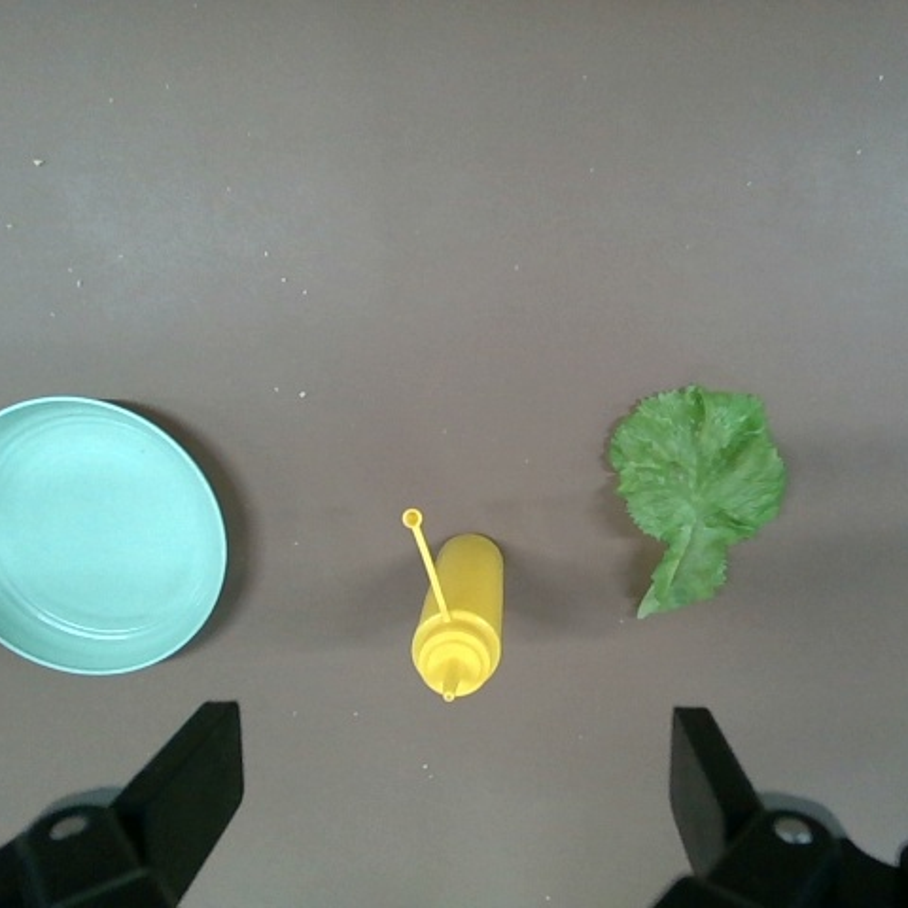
how far forward must the claw go to be level with the leaf at <698, 464>
[cm] No need to be exact.
Answer:
34
Camera view: the leaf at <698, 464> left or right of the gripper?
Answer:
right
